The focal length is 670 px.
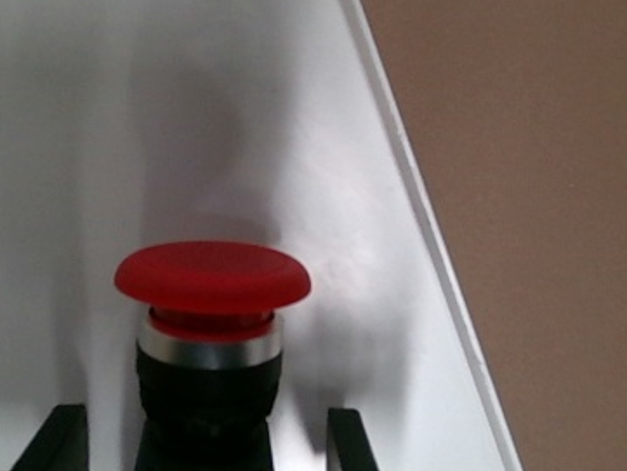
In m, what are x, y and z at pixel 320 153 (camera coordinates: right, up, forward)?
(0.001, 0.019, 0.156)

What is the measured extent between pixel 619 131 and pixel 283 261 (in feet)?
0.32

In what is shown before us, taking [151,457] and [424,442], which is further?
[424,442]

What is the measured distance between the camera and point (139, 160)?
0.492ft

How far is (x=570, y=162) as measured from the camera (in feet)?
0.58

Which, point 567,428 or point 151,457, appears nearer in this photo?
point 151,457

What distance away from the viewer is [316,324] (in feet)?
0.53

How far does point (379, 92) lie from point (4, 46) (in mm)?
86

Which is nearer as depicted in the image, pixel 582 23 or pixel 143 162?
pixel 143 162

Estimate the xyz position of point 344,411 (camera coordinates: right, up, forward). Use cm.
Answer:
(0.7, -3.9, 15.3)

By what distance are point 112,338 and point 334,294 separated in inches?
2.11

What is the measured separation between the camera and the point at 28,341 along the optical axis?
0.15 metres

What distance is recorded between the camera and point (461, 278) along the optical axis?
0.570ft

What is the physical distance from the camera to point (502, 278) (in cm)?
17.6

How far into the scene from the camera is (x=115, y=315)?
0.16 metres

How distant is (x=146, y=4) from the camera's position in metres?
0.14

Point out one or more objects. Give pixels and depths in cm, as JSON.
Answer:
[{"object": "button", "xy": [212, 275], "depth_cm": 13.1}]

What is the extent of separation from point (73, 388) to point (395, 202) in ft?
0.29
